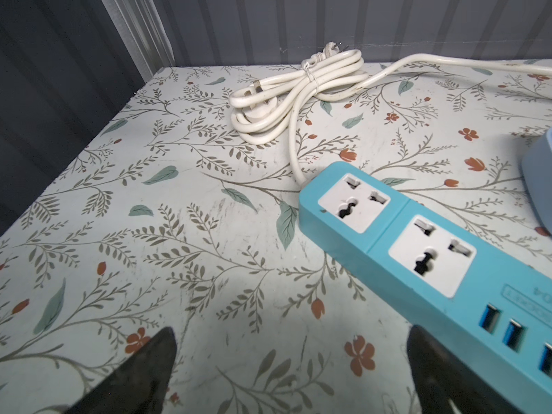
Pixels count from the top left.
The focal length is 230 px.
Quick one: depth of the spot at [94, 130]? Give it in metres. Just the number.

0.324

The spot at [247, 207] — depth? Give it in metres. Just the number.

0.192

Work out how far the spot at [486, 364] is from the spot at [258, 89]. Give it in metres. Just the number.

0.240

Given the spot at [65, 301] and the spot at [486, 364], return the one farther from the camera.

spot at [65, 301]

the spot at [39, 165] further than 0.14 meters from cam
Write 1 for yes and 0 for no.

1

Estimate the distance between the camera and the spot at [258, 89]. Give it in metres. Just the number.

0.224

The spot at [360, 320] is how far from the camera? Give it in metres. Just the number.

0.132

